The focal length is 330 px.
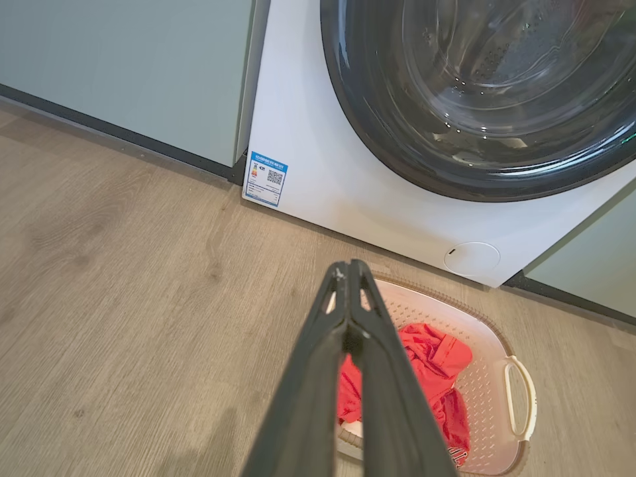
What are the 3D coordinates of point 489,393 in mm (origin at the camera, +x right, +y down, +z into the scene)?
(254, 231, 457)

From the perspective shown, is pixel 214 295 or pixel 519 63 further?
pixel 214 295

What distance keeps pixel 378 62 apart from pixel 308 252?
37.6cm

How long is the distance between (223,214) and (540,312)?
774mm

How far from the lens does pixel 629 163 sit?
0.424m

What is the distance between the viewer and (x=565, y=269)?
24.98 inches

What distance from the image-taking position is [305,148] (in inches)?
21.54

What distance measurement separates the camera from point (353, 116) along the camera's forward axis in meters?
0.452

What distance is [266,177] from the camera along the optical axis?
621mm

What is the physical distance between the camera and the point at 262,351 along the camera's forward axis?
1.707ft

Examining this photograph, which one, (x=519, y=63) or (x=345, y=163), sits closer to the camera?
(x=519, y=63)

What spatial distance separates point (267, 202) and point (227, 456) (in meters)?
0.424

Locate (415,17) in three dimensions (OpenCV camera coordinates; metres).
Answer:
(0.121, -0.278, 0.384)

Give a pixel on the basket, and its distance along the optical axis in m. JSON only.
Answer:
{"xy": [494, 377], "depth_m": 0.459}

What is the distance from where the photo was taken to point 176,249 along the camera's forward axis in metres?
0.603

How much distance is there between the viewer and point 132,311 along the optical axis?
1.694ft

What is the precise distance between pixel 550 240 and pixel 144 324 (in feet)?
2.326

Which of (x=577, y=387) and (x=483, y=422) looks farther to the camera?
(x=577, y=387)
